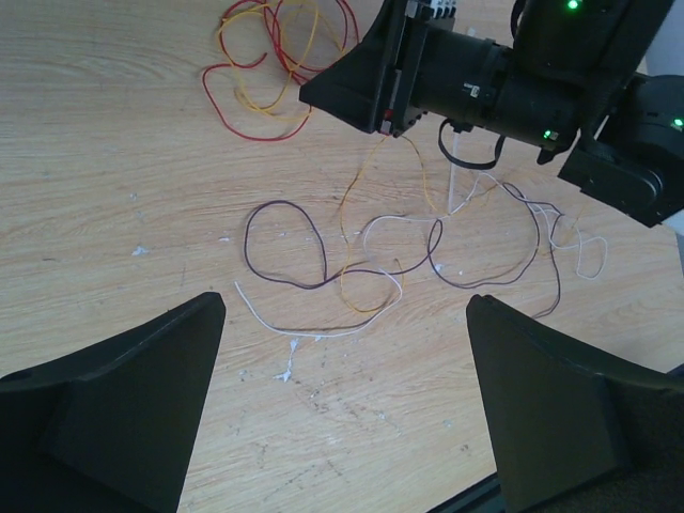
Of the spot at pixel [252, 231] and the spot at pixel [618, 343], the more remote from the camera is the spot at pixel [618, 343].
The range from the camera to the spot at pixel [432, 205] is four hundred sixty-seven millimetres.
Seen from the camera, of the spot at pixel [159, 96] and the spot at pixel [648, 305] the further one is the spot at pixel [648, 305].
